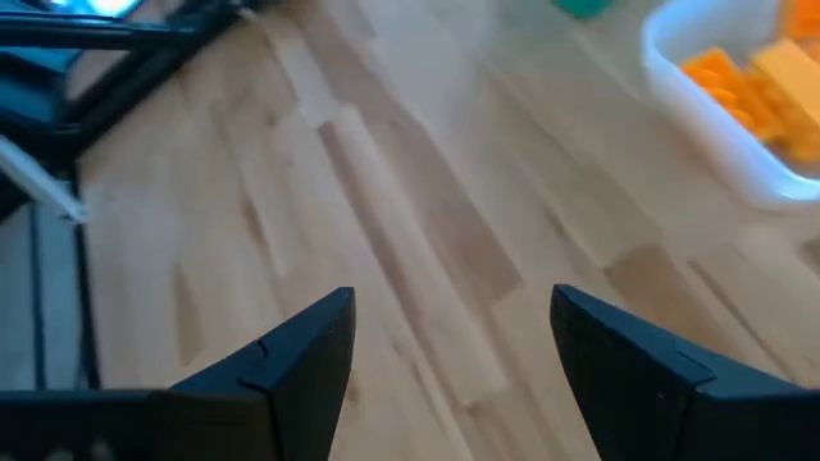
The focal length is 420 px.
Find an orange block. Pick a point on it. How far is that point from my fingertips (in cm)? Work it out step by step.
Where the fingertips would meet: at (458, 303), depth: about 10.9 cm
Orange block: at (710, 69), depth: about 25.3 cm
Ahead = object depth - fingertip depth = 25.3 - 10.9 = 14.4 cm
Right of the fingertips: about 16.9 cm
Down from the fingertips: about -11.8 cm
Total distance = sqrt(ahead^2 + right^2 + down^2) = sqrt(14.4^2 + 16.9^2 + (-11.8)^2) = 25.1 cm
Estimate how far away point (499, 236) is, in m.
0.299
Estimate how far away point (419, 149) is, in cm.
34.6
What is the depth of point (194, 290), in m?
0.399
